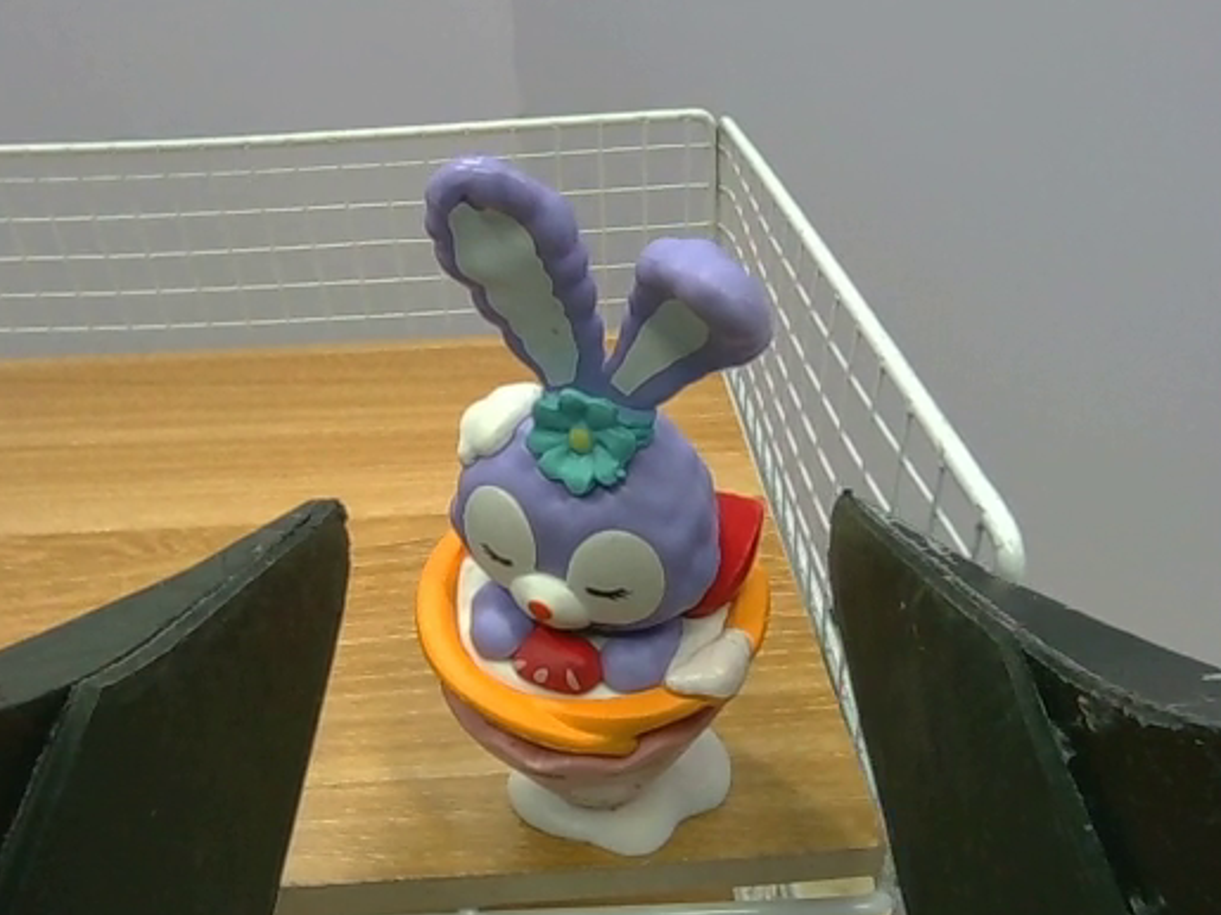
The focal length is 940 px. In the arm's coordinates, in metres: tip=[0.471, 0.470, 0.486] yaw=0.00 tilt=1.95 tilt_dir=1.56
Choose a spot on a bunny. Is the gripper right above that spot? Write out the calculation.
Bunny: pixel (582, 508)
Where the gripper would land: (592, 724)
Error right in the picture ~ 0.001 m
Error up in the picture ~ -0.028 m (measured parallel to the ground, though from here the point appears above the landing spot)
Picture right, in the arm's axes = (cos(yaw), sin(yaw)) = (cos(0.00), sin(0.00)) = (1.000, 0.000)
Picture up, in the arm's axes = (-sin(yaw), cos(yaw)) = (0.000, 1.000)
Move = error right * picture right + error up * picture up = 0.001 * (1.000, 0.000) + (-0.028) * (0.000, 1.000) = (0.001, -0.028) m
New position = tip + move = (0.471, 0.470) + (0.001, -0.028) = (0.472, 0.442) m
Distance to move = sqrt(0.001**2 + (-0.028)**2) = 0.028 m
Lined up (within 0.02 m)? 0.028 >= 0.02, so no
